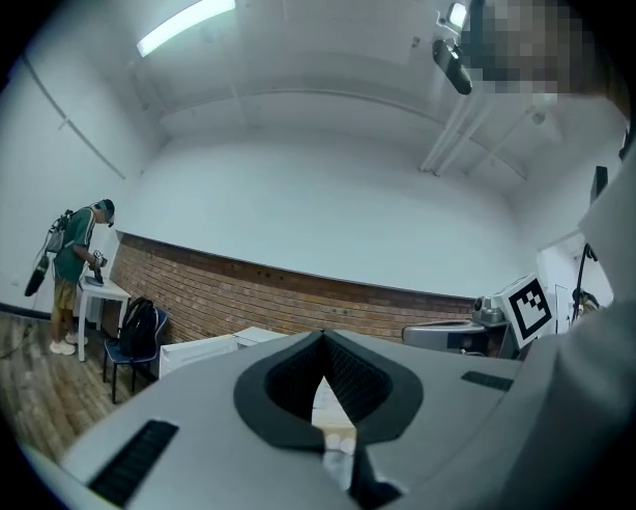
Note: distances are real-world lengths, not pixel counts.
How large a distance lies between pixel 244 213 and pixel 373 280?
1.171 m

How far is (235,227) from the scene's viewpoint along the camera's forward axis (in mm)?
1192

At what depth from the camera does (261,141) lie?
5.076 ft

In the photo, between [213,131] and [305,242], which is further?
[213,131]

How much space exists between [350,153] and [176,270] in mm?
2135

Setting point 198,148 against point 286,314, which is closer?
point 286,314

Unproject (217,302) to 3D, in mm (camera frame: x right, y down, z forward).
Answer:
(-835, 389, 1131)

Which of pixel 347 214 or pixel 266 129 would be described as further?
pixel 266 129

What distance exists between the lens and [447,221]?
1318 millimetres

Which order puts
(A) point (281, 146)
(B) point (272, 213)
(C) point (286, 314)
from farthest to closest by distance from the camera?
(A) point (281, 146)
(B) point (272, 213)
(C) point (286, 314)

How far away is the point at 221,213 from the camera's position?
1.231 metres

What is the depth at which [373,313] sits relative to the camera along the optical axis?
1.160 m

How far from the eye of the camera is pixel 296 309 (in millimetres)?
1150

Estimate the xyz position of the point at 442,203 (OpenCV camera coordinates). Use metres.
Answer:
(1.345, -0.558, 1.384)

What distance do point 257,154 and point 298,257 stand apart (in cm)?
126.5

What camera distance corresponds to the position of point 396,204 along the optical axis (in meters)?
1.328

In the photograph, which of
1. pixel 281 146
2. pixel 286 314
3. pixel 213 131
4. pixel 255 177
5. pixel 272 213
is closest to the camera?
pixel 286 314

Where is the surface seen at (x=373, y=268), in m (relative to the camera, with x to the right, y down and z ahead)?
(0.416, 0.105, 1.133)

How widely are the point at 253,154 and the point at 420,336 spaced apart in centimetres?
195.7

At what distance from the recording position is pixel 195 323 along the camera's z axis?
105.5 cm

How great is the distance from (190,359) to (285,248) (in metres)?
0.899

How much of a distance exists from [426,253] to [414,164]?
1.146m

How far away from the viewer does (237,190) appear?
1.312 m
